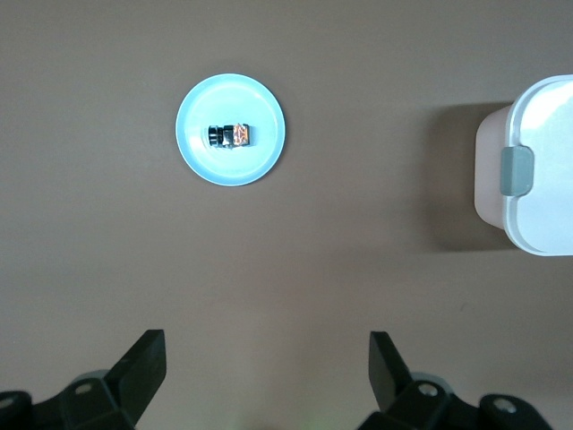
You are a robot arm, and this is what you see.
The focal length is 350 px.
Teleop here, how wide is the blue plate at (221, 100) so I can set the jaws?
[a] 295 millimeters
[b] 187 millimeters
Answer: b
